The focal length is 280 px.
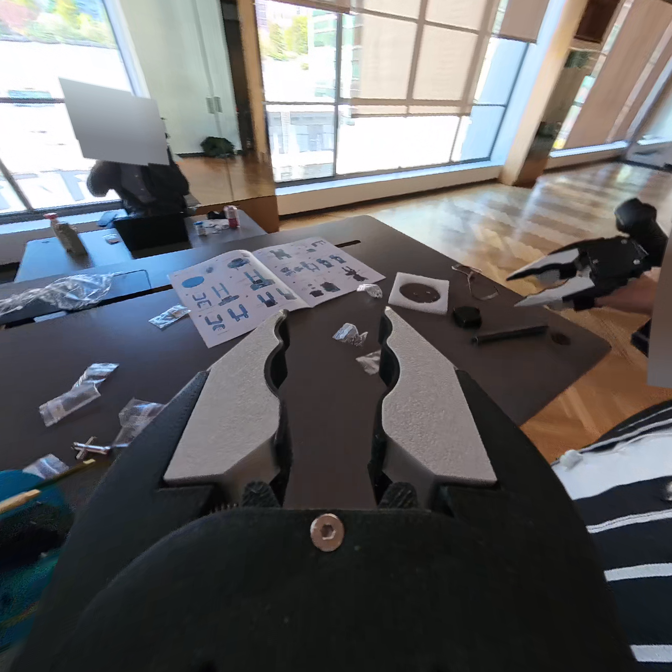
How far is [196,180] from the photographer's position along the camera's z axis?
8.685 ft

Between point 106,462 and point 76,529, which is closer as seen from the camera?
point 76,529

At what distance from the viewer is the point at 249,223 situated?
189.3 cm

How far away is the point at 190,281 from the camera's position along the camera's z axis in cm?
61.9

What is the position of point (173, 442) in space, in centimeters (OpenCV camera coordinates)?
(-4.1, 2.7, 7.1)

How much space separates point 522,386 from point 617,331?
2.668 metres

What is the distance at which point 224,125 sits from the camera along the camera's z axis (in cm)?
250.5

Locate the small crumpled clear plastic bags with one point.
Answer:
(349, 333)

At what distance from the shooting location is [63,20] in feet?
6.977

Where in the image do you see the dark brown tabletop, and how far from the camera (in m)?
[109,342], 0.474 m

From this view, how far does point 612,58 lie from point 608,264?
754.2cm

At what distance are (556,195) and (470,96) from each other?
2.278m

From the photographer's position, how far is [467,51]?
3.956 meters

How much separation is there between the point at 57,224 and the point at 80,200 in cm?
190.8

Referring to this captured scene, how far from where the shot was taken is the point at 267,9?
105.24 inches

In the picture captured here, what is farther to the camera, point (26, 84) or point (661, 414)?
point (26, 84)

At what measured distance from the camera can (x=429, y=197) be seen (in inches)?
184.93

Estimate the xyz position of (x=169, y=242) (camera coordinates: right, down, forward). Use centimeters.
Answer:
(-93.2, -52.4, 157.9)

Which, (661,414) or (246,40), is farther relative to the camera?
(246,40)
